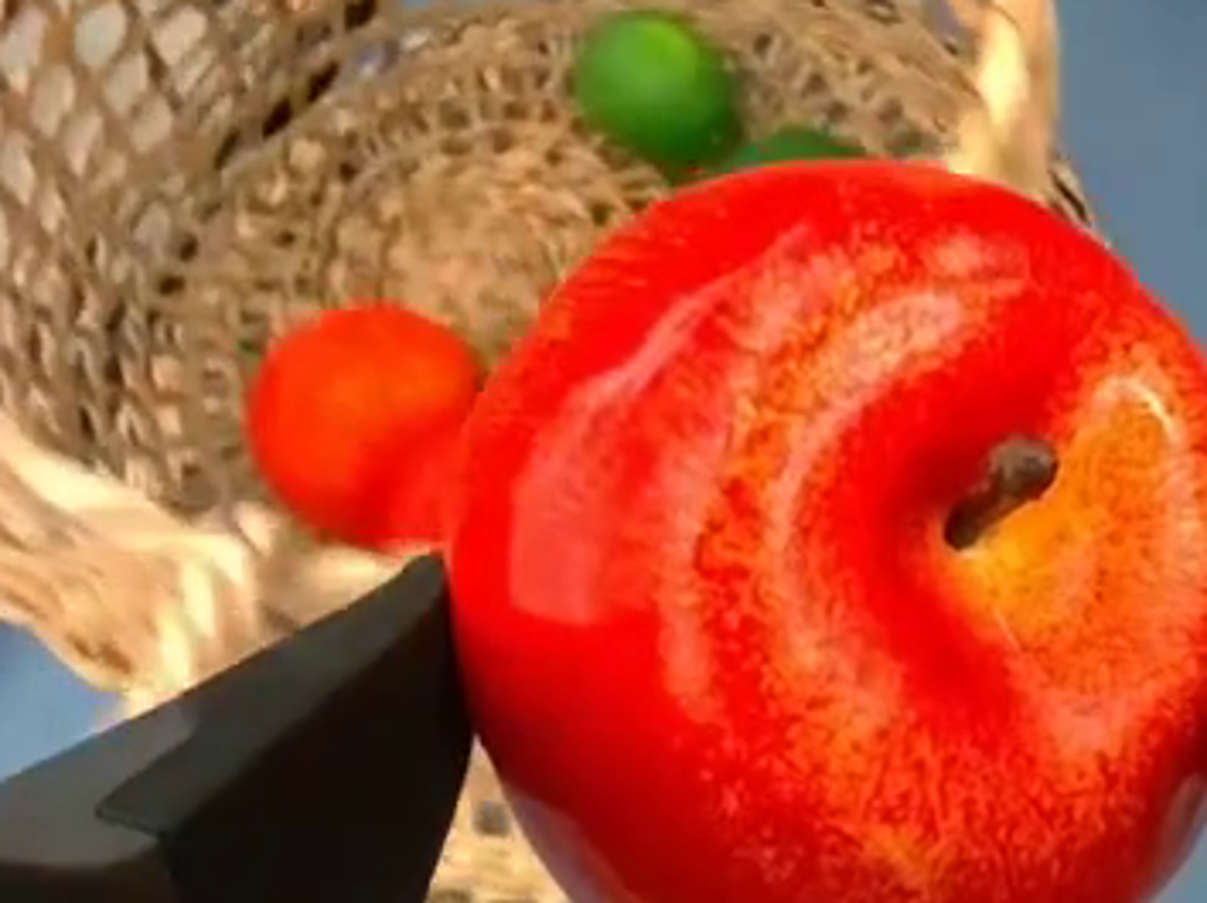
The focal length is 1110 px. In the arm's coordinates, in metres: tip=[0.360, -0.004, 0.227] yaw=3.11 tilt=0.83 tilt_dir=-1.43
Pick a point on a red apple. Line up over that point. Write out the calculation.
Red apple: pixel (860, 577)
Where the gripper would land: (868, 609)
Gap right in the image ≈ 0.001 m
Gap up in the image ≈ -0.005 m (measured parallel to the ground, though from here the point appears above the landing spot)
Image right, in the arm's axes = (cos(yaw), sin(yaw)) = (cos(3.11), sin(3.11)) = (-1.000, 0.032)
Image up, in the arm's axes = (-sin(yaw), cos(yaw)) = (-0.032, -1.000)
Move = gap right * image right + gap up * image up = 0.001 * (-1.000, 0.032) + (-0.005) * (-0.032, -1.000) = (-0.001, 0.005) m
New position = tip + move = (0.360, -0.004) + (-0.001, 0.005) = (0.359, 0.001) m
Distance to move = sqrt((-0.001)^2 + 0.005^2) = 0.005 m
Lined up to begin with (within 0.02 m)? 0.005 < 0.02, so yes
